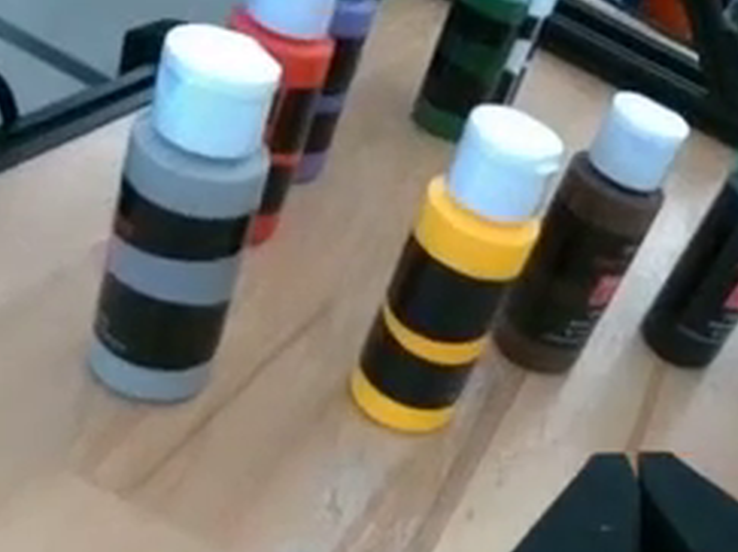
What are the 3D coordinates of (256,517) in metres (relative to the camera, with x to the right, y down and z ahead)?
(-0.028, 0.062, 0.259)

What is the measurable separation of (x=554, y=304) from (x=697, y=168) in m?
0.264

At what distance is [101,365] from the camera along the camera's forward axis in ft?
0.911

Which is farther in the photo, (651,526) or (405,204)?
(405,204)

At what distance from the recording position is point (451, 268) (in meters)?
0.267

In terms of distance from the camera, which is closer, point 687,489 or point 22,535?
point 687,489

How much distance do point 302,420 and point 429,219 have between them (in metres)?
0.071

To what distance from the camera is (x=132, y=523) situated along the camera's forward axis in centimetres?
24.7

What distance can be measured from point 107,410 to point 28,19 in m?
2.146

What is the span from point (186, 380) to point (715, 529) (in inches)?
8.44

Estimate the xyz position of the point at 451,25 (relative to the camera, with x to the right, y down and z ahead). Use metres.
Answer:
(0.039, -0.114, 0.458)

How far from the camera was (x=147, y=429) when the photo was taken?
10.76 inches

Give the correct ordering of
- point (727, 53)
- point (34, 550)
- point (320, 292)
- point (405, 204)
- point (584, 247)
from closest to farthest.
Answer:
point (34, 550)
point (584, 247)
point (320, 292)
point (405, 204)
point (727, 53)

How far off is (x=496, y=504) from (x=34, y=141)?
0.205m

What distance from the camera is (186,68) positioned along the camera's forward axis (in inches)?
9.19

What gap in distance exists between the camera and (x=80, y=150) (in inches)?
14.65

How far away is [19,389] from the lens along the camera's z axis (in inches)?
10.70

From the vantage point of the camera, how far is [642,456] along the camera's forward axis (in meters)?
0.102

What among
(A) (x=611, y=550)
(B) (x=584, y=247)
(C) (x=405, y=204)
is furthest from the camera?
(C) (x=405, y=204)

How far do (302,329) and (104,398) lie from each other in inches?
2.79

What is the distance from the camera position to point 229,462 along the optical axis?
0.271 metres

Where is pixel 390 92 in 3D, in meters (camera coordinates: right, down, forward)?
(0.013, -0.090, 0.498)

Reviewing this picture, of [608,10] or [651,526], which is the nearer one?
[651,526]
